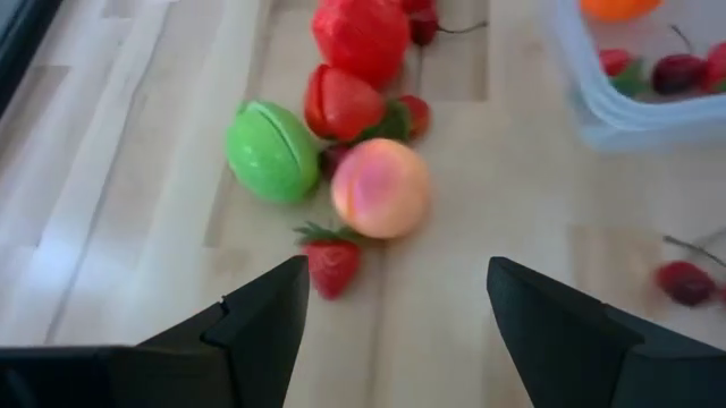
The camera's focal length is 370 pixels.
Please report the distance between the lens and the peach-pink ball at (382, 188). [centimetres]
18.6 cm
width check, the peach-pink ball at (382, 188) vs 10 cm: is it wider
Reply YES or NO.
NO
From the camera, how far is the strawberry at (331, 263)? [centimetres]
20.0 cm
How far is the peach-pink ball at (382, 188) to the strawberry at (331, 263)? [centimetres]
5.0 cm
